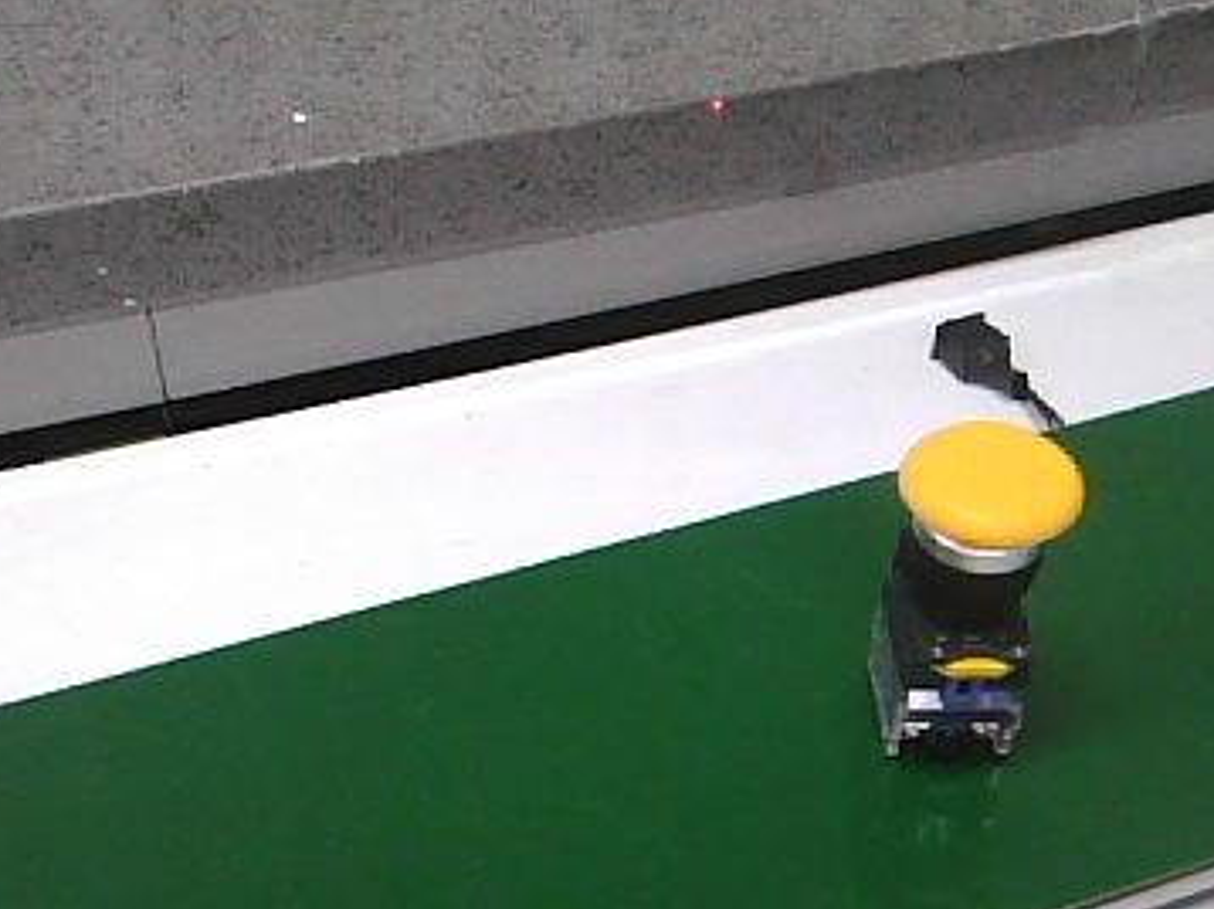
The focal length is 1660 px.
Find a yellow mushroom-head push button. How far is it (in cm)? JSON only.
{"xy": [991, 486], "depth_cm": 34.7}
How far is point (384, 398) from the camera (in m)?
0.60
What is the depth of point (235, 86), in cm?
56.9
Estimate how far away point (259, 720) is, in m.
0.40
